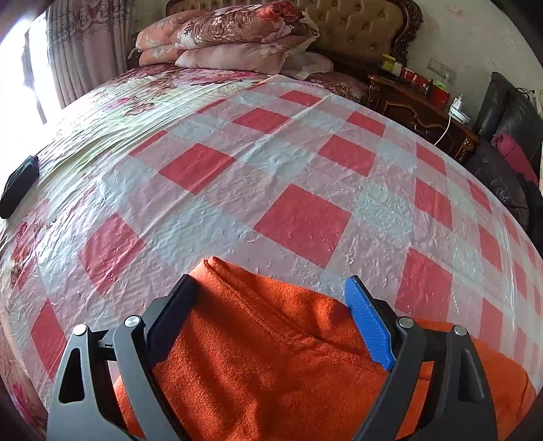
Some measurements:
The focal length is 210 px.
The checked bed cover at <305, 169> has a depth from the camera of seven inches.
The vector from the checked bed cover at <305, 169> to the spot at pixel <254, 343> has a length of six inches.
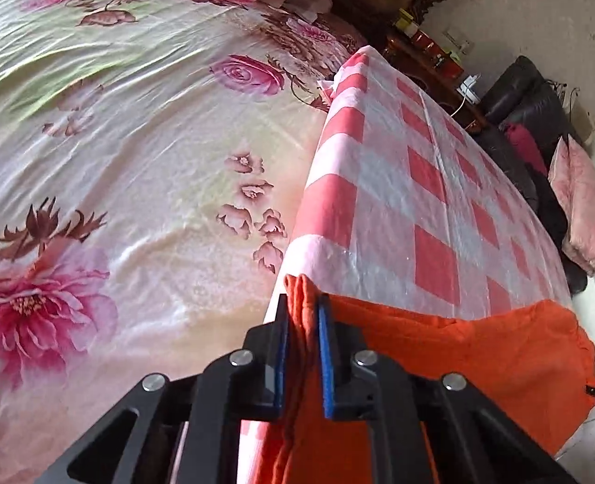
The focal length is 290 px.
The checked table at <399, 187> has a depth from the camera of nine inches.
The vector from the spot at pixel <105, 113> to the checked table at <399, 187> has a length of thirteen inches.
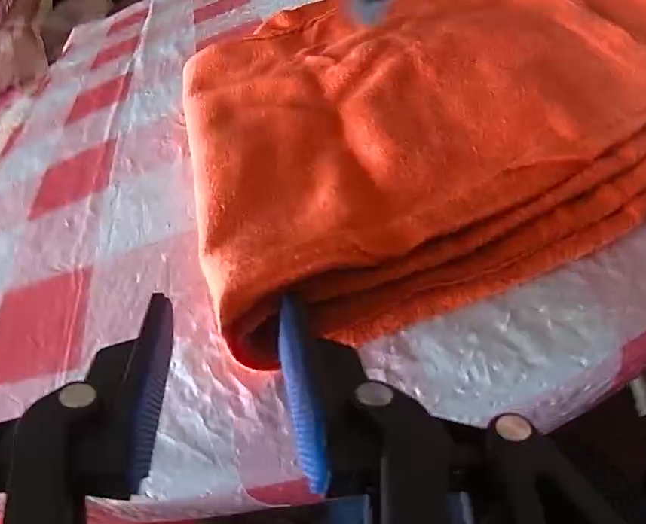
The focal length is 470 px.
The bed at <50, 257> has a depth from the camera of eight inches.
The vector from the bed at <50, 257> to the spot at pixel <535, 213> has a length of eight inches.
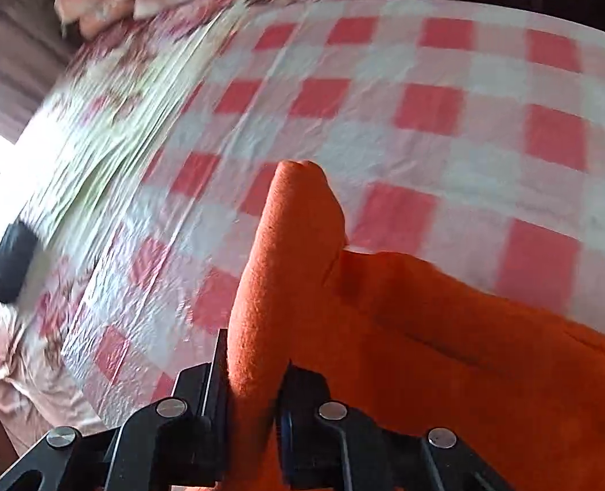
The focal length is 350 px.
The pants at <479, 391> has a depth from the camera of seven inches.
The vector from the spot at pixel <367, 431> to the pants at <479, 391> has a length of six inches.
